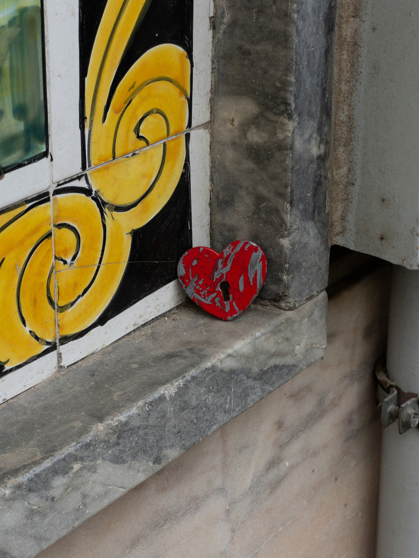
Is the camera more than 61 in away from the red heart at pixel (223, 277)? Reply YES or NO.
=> NO
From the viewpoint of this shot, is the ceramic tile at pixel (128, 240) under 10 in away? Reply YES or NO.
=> NO
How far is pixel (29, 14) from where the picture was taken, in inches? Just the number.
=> 22.4
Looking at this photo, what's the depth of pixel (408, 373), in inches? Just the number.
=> 34.8
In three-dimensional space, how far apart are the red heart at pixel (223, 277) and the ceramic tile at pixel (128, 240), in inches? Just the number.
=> 3.1
